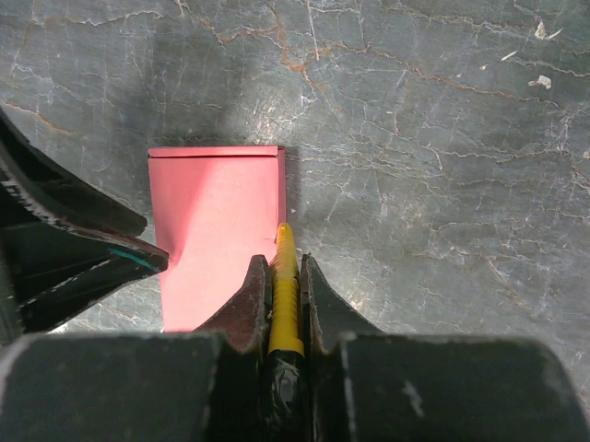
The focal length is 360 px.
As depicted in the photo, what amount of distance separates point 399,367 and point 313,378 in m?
0.04

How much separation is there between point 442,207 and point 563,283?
0.08 m

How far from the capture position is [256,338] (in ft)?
0.24

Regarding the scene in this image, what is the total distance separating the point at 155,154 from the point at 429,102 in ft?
0.53

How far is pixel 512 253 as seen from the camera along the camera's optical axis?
0.21m

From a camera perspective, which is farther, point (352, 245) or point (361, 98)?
point (352, 245)

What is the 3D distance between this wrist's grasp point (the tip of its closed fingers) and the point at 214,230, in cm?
8.4

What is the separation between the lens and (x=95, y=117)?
0.816 ft

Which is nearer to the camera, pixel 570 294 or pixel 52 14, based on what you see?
pixel 570 294

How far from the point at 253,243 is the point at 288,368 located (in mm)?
140

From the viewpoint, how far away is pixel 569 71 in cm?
18.6

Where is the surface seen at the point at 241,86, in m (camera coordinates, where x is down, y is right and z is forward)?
(-0.084, -0.032, 0.223)

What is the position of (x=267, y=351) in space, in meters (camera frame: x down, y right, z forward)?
(0.030, -0.006, 0.084)

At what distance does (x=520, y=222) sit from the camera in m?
0.21

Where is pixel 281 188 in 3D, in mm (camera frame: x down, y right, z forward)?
(-20, -7, 219)

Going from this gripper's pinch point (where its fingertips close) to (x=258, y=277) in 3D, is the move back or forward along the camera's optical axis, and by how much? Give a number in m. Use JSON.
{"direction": "back", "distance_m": 0.032}

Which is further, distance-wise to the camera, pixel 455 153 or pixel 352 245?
pixel 352 245

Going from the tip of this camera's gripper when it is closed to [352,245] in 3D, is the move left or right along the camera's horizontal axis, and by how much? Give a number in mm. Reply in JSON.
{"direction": "right", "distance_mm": 40}

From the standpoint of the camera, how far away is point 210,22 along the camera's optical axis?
8.61 inches

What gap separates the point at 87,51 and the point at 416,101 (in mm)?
217

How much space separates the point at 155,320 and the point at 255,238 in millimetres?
123

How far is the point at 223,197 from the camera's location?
0.702 feet

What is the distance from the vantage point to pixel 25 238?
151mm

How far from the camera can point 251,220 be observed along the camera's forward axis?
214 millimetres

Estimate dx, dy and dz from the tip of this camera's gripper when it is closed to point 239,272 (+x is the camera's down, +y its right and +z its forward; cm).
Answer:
(1.3, -3.1, 7.3)
